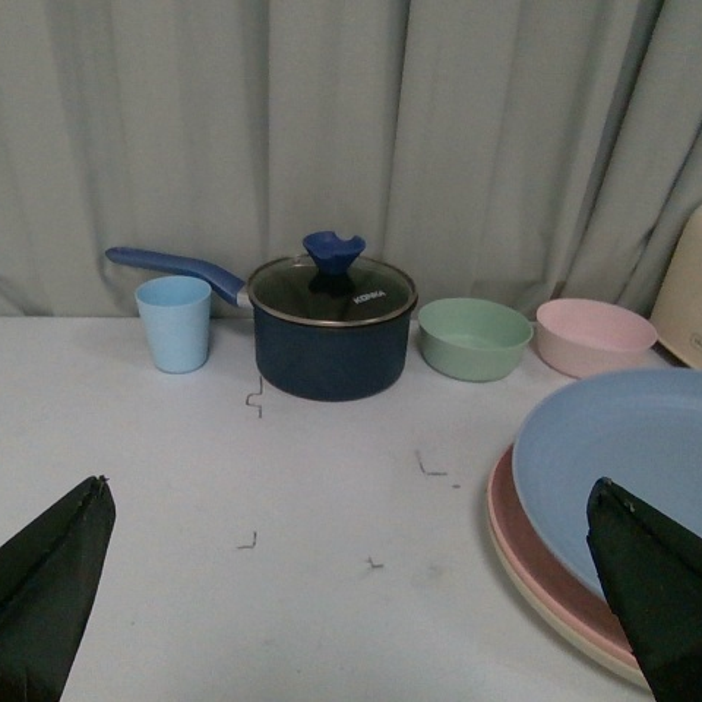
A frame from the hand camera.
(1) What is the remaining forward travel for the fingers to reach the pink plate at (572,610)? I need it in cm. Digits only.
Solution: 13.8
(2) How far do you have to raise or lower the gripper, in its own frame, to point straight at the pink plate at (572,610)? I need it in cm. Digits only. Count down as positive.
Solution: 22.2
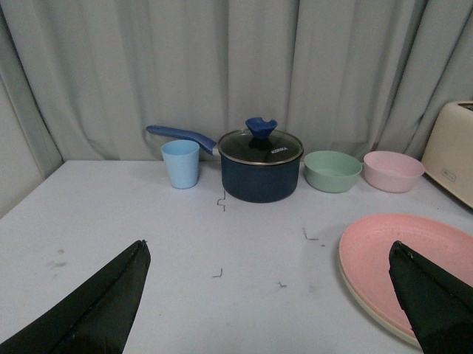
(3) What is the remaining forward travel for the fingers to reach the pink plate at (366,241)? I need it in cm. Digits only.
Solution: 26.7
